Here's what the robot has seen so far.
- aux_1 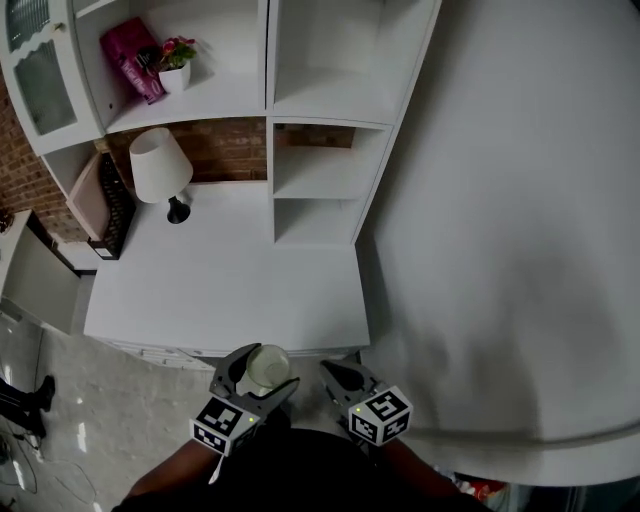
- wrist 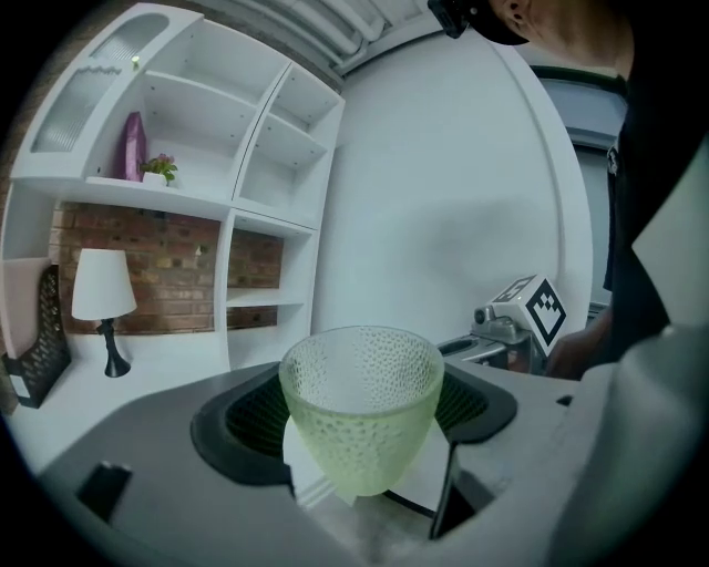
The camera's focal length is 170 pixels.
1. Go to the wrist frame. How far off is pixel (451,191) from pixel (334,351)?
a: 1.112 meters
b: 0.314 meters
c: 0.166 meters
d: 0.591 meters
d
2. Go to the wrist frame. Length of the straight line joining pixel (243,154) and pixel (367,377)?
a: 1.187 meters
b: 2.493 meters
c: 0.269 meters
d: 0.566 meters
d
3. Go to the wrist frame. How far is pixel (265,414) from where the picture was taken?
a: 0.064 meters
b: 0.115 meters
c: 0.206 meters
a
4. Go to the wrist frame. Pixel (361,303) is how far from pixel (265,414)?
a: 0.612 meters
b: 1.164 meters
a
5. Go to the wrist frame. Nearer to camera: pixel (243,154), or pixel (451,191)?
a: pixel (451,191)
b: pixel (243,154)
b
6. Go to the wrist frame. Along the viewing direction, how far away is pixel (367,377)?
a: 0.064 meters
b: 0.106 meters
b
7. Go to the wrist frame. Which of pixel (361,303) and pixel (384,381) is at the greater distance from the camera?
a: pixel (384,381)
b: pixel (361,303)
b
